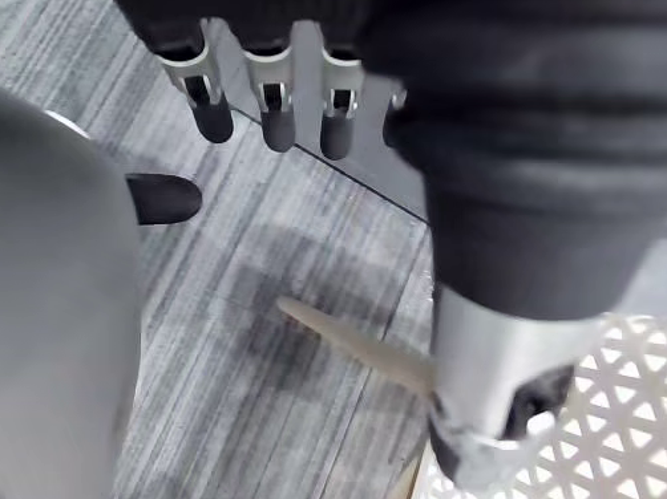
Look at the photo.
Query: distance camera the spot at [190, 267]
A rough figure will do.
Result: It's roughly 54 cm from the lens.
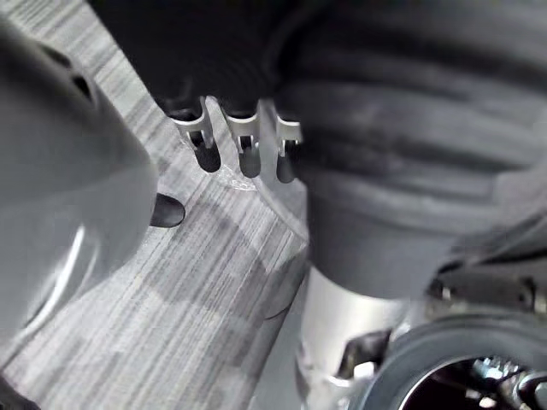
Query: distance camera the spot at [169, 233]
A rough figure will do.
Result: It's roughly 54 cm from the lens.
